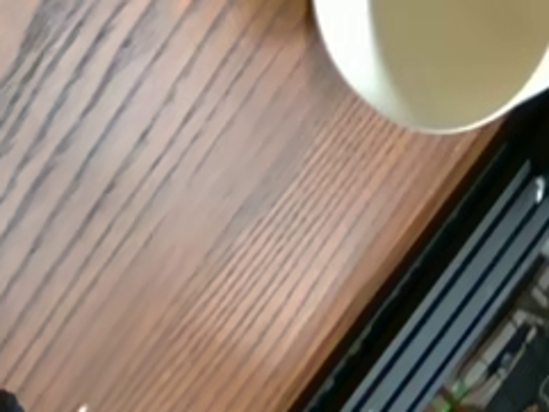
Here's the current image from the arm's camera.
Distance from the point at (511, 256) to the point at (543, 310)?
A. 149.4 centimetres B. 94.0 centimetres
A. 149.4 centimetres
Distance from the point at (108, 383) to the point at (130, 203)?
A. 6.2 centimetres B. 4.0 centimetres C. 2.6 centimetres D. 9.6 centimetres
A. 6.2 centimetres
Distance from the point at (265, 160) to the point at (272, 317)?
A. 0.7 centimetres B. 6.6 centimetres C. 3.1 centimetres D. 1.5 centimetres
B. 6.6 centimetres
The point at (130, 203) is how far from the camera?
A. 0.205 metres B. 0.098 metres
A. 0.205 metres
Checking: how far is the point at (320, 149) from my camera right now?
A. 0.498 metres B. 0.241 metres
B. 0.241 metres
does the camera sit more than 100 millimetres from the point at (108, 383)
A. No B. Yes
B. Yes
